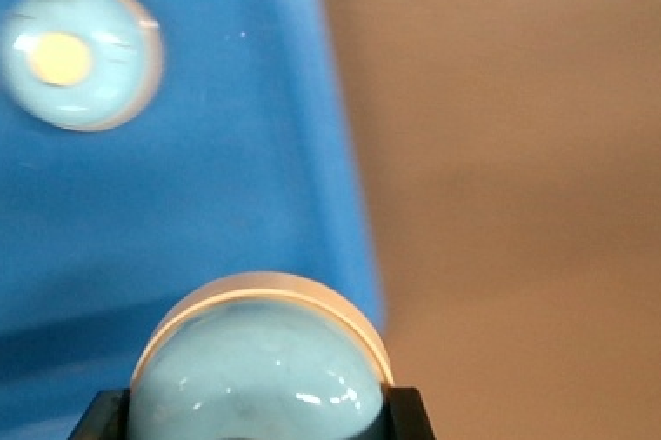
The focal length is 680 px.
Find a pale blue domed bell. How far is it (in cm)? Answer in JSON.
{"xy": [256, 435], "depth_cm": 12.9}
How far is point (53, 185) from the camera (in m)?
0.311
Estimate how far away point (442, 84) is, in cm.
31.2
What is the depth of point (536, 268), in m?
0.333
